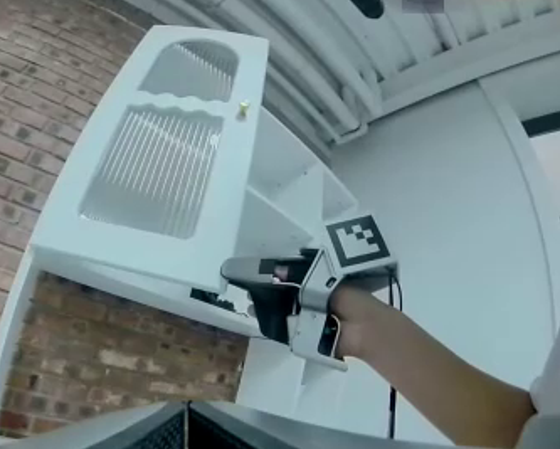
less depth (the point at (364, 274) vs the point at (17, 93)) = The point at (364, 274).
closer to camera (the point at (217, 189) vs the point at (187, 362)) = The point at (217, 189).
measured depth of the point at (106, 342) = 0.527 m.
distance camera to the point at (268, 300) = 0.308 m.
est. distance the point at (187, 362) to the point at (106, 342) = 0.287 m.
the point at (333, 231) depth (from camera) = 0.282 m.
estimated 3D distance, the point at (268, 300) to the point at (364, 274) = 0.114 m.
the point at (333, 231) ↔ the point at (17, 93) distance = 0.947 m.
